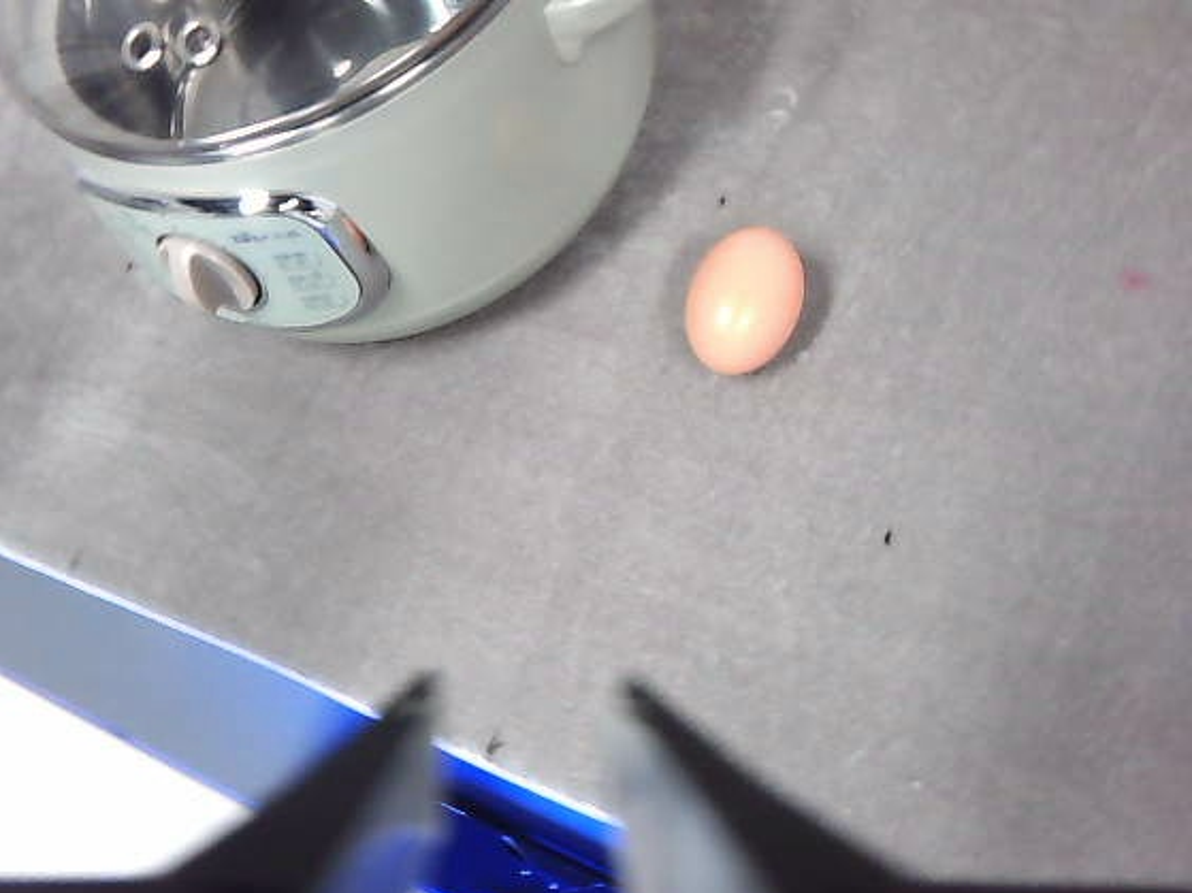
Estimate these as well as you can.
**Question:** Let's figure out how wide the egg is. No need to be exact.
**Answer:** 4 cm

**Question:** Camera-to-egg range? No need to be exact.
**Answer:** 36 cm

